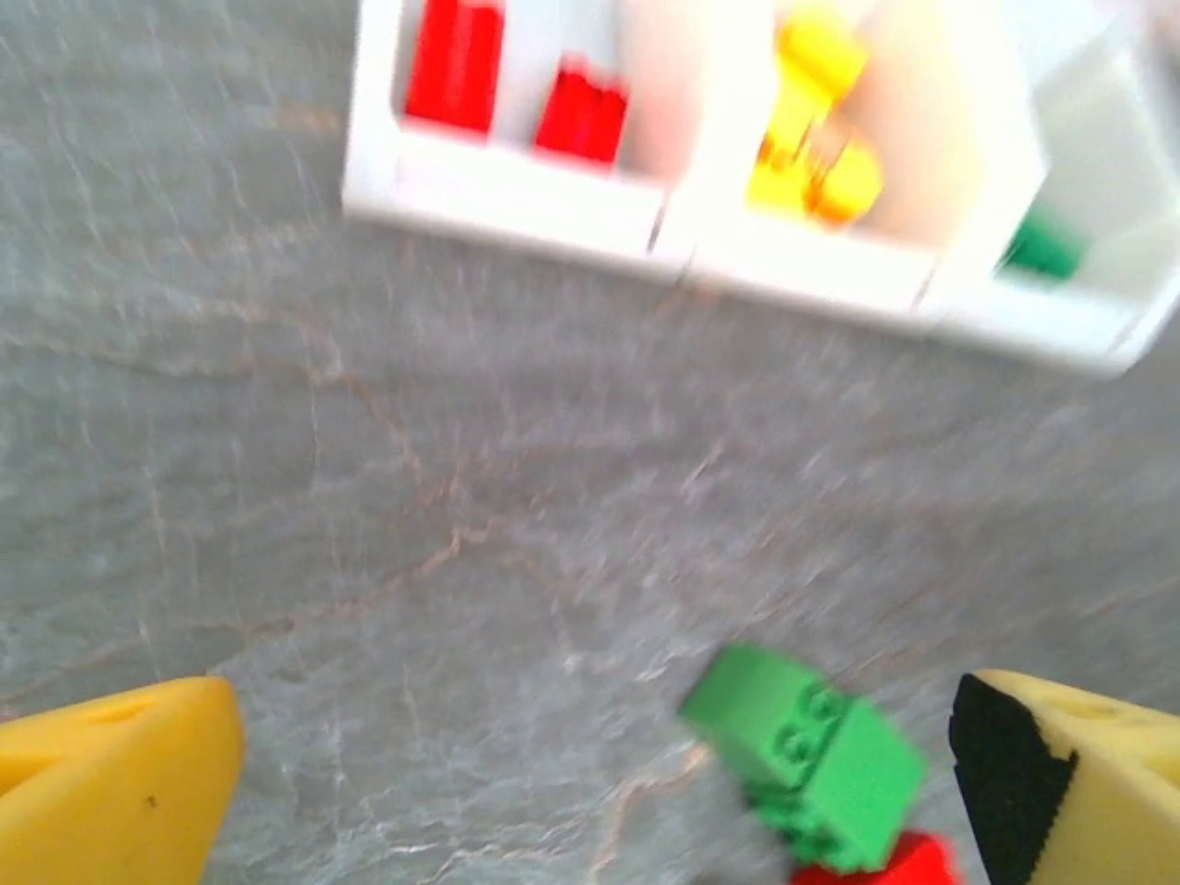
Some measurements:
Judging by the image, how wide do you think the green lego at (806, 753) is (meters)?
0.050 m
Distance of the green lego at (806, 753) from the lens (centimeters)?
21.3 cm
